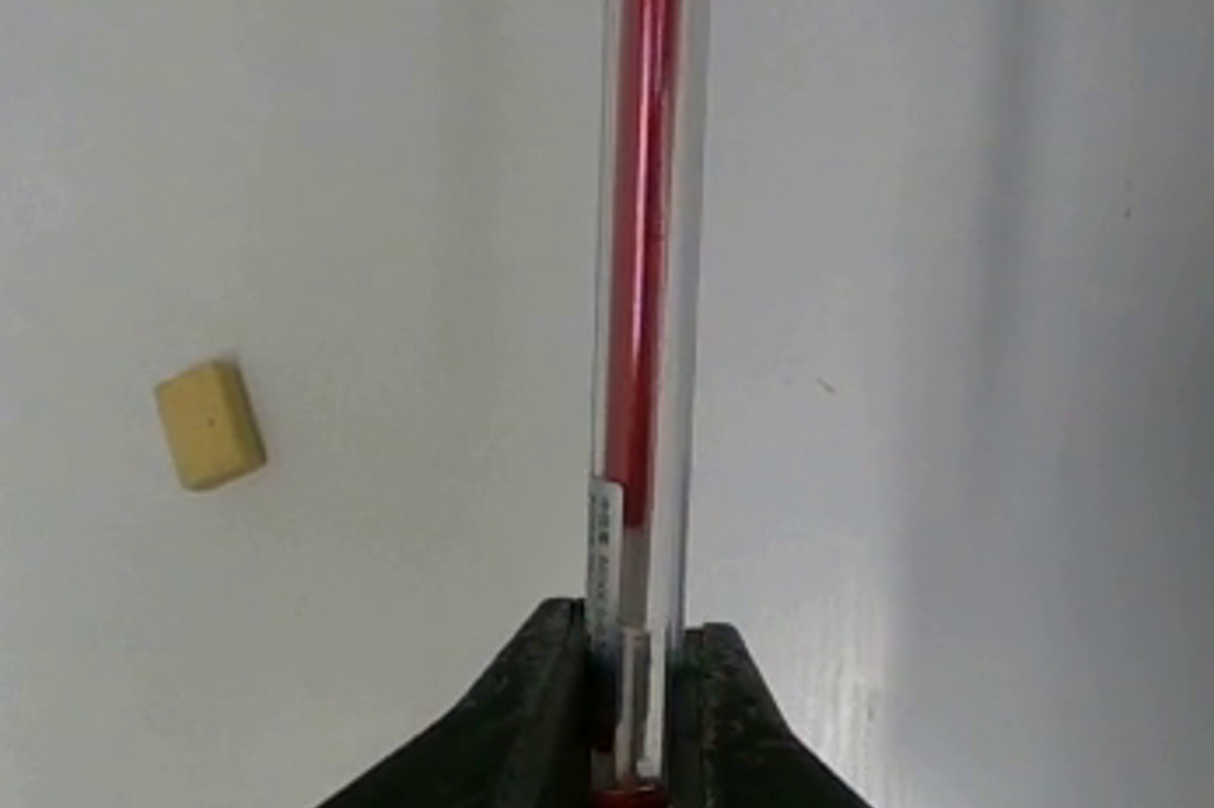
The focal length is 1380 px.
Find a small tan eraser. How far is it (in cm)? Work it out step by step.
Location: (208, 414)
Opposite edges: (191, 368), (228, 481)
Size in pixels = sqrt((228 - 191)^2 + (481 - 368)^2) = 119 px
Physical size ≈ 3.5 cm
Depth = focal length * physical size / size in pixels = 1380 * 3.5 / 119 = 40.6 cm
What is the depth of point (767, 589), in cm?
36.6
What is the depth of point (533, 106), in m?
0.390
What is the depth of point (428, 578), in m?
0.387
